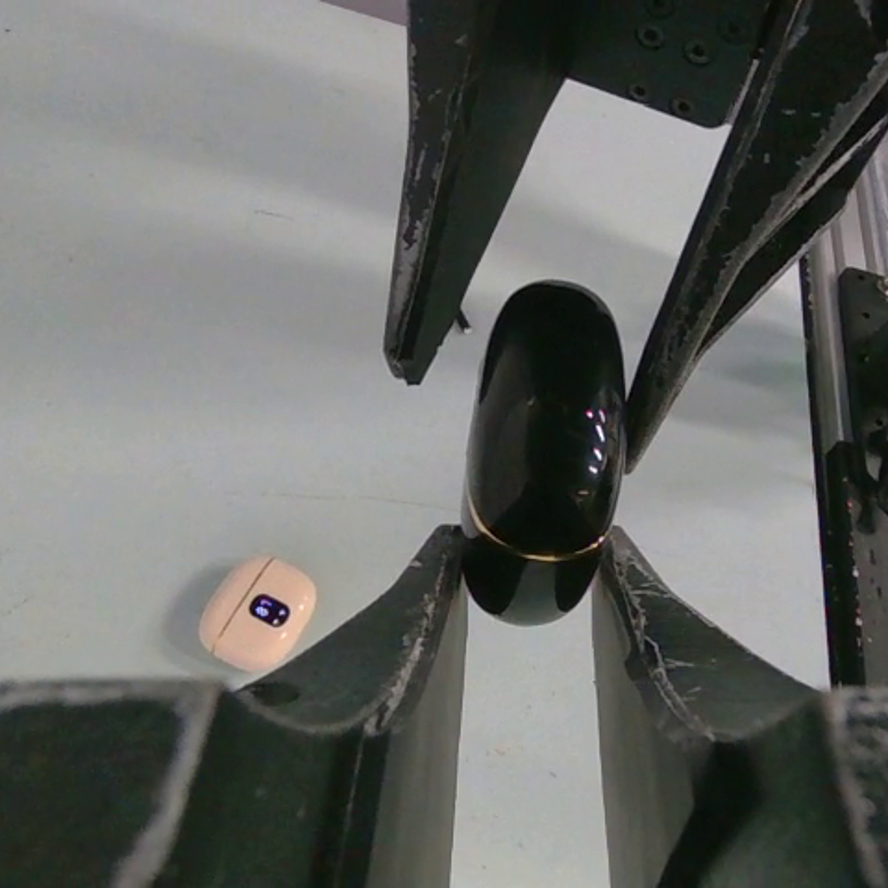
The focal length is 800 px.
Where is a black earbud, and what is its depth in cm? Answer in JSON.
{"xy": [542, 461], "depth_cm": 12.4}
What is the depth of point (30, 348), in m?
0.438
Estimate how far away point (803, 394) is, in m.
0.569
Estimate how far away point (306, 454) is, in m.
0.447
